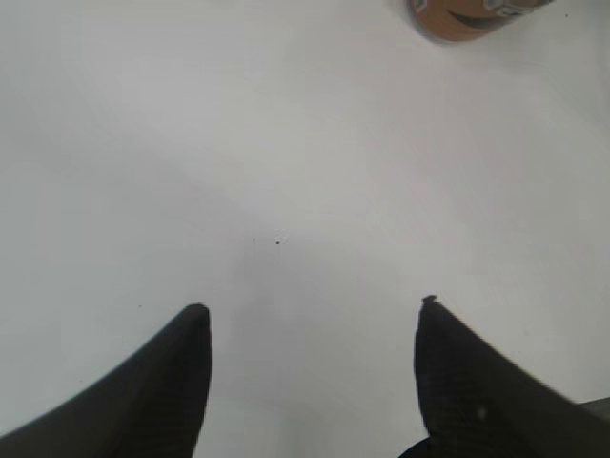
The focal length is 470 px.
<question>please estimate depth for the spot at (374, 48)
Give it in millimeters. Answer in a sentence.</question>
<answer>Along the camera's viewing axis, the spot at (374, 48) is 258 millimeters out.</answer>
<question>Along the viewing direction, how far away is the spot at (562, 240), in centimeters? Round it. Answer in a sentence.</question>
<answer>The estimated depth of the spot at (562, 240) from the camera is 29 centimeters.</answer>
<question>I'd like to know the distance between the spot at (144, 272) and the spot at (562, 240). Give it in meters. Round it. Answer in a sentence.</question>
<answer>A string stretched from the spot at (144, 272) to the spot at (562, 240) would measure 0.25 meters.</answer>
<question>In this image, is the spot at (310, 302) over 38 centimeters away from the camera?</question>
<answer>No</answer>
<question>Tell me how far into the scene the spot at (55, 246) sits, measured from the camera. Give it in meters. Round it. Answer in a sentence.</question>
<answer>From where the picture was taken, the spot at (55, 246) is about 0.24 meters away.</answer>
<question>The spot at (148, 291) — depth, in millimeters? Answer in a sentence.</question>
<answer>The camera is separated from the spot at (148, 291) by 251 millimeters.</answer>
